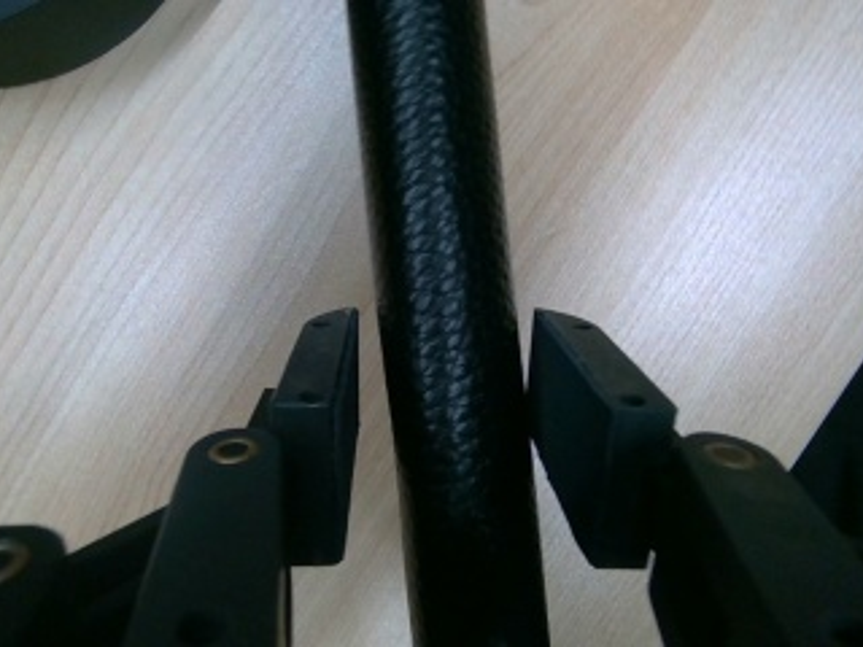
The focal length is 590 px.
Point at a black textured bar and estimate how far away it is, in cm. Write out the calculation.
Location: (449, 335)
Endpoints: (380, 329), (515, 315)
Size in pixels = sqrt((515 - 380)^2 + (329 - 315)^2) = 136 px
Physical size ≈ 2.2 cm
Distance from the camera = focal length * physical size / size in pixels = 590 * 2.2 / 136 = 9.5 cm
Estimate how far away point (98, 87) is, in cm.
18.1
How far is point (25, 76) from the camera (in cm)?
17.7
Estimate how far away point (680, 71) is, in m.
0.171
